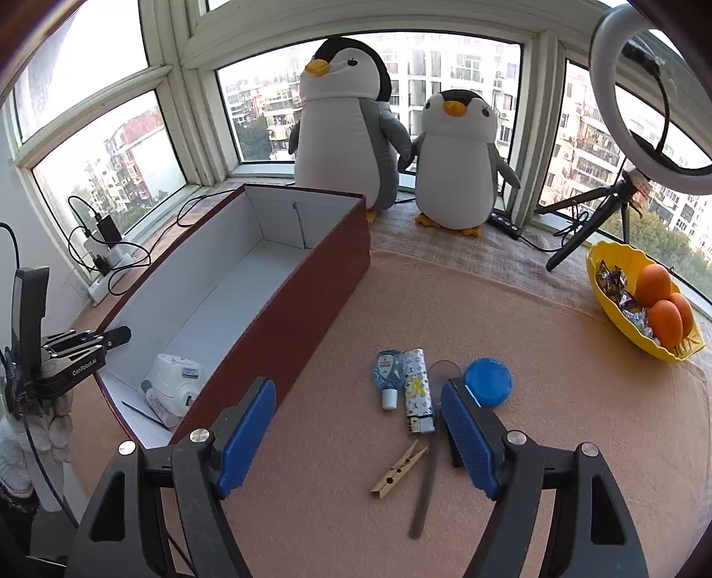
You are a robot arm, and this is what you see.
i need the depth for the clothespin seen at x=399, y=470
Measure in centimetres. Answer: 19.5 cm
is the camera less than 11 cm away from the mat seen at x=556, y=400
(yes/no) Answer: no
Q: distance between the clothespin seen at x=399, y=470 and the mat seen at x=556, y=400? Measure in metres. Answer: 0.177 m
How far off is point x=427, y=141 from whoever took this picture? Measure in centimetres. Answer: 31.5 cm
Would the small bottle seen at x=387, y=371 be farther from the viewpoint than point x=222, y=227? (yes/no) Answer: no
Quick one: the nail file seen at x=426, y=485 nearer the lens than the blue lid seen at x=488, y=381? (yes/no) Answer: yes
